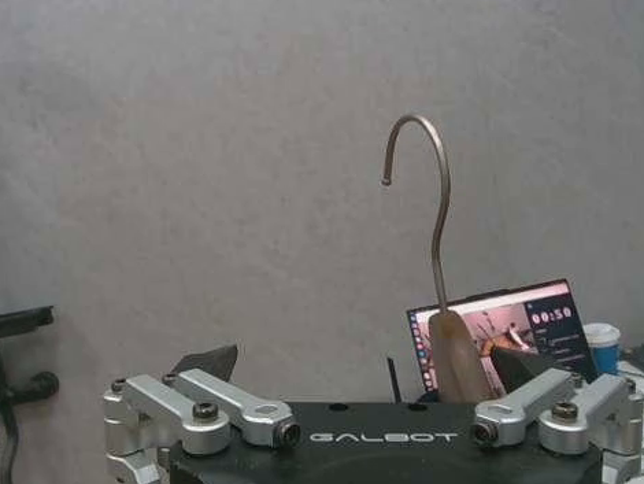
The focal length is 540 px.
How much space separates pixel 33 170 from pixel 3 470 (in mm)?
653

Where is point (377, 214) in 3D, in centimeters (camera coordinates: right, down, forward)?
(13.0, -6.4, 125.1)

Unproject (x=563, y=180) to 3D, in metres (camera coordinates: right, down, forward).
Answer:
(0.576, -0.147, 1.258)

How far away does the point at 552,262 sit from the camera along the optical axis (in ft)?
4.174

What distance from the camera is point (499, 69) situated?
1234mm

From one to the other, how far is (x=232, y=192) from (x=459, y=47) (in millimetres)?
624

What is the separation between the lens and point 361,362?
1.276 meters

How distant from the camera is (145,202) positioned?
4.050ft

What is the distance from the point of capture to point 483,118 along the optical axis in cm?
124.1

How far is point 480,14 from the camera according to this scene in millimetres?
1223

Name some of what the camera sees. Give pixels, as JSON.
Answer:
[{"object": "curved metal hook", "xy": [444, 192]}]

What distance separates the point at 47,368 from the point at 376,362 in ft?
2.495

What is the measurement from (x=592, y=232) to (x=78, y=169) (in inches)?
47.57

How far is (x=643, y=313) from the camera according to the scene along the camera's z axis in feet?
4.227

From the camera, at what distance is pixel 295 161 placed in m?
1.237
